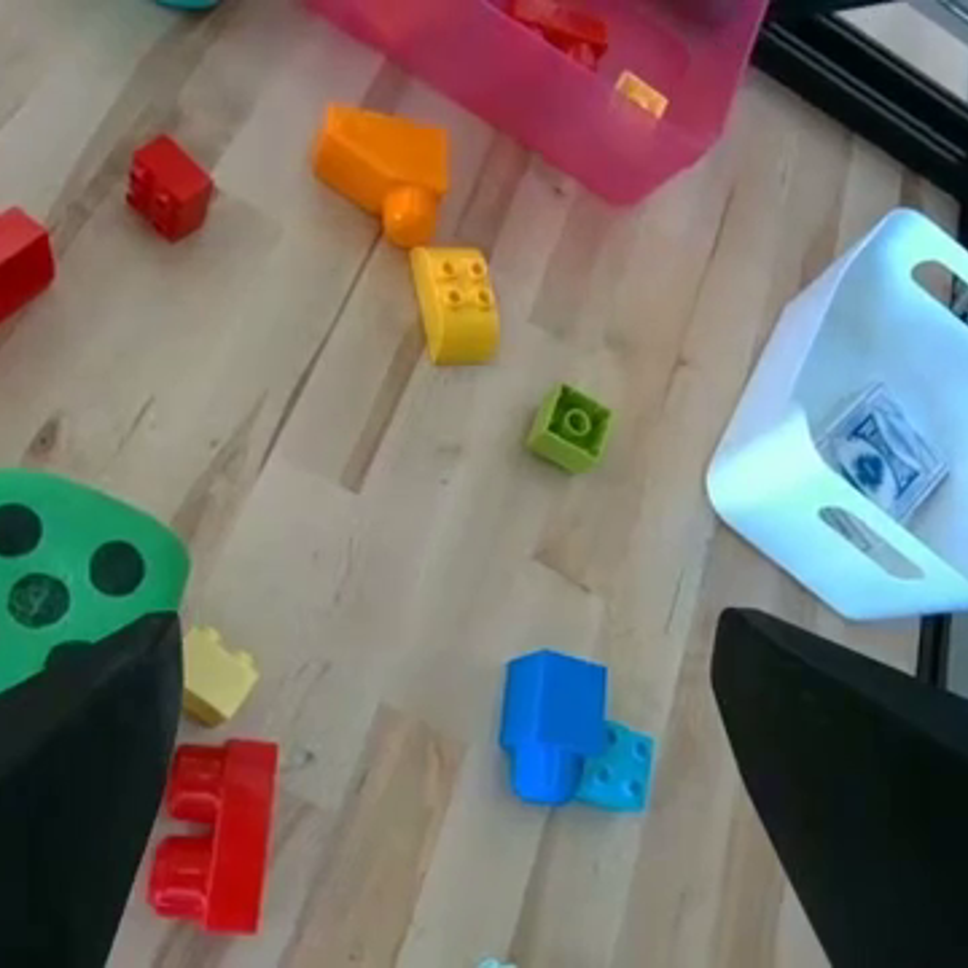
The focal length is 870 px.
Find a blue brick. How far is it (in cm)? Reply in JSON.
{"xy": [619, 770], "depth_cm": 36.6}
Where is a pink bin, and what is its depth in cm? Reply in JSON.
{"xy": [458, 41], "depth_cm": 45.3}
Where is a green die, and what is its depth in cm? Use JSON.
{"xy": [44, 563], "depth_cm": 26.2}
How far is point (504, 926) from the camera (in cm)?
35.0
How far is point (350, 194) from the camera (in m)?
0.440
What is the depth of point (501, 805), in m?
0.367
